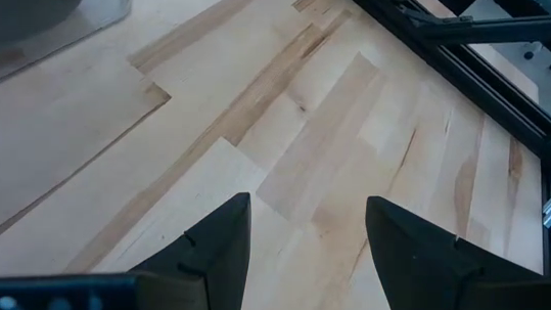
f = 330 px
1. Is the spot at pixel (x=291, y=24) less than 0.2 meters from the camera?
no
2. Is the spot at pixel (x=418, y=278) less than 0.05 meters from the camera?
no
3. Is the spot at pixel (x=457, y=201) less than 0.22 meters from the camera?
no
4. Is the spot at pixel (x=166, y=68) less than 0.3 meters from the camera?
yes
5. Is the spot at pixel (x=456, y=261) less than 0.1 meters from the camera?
yes
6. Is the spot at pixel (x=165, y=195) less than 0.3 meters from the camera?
yes
